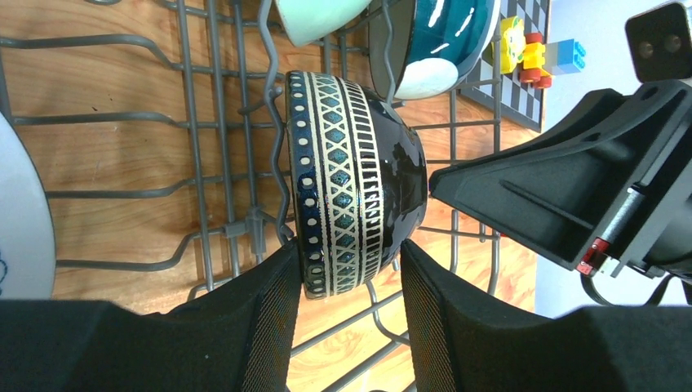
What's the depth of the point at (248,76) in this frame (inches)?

Approximately 8.1in.

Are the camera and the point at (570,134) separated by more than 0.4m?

No

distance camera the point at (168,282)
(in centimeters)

I'd say 18.1cm.

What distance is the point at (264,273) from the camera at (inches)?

Approximately 3.9in.

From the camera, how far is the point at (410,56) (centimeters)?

19.0cm or so.

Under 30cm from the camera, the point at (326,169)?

Yes

